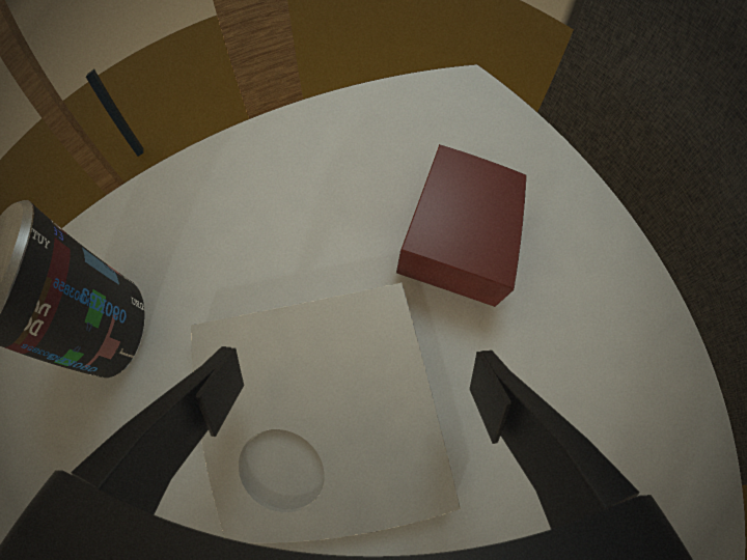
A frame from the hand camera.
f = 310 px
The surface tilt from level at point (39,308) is 90 deg.
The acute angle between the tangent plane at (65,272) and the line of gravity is 0 deg.
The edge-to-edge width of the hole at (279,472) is 44 mm.
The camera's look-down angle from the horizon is 67 deg.
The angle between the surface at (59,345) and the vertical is 0 deg.
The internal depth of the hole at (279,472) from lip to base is 5 mm.
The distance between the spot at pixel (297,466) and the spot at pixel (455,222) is 153 mm.
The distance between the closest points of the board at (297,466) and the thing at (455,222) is 11 mm.
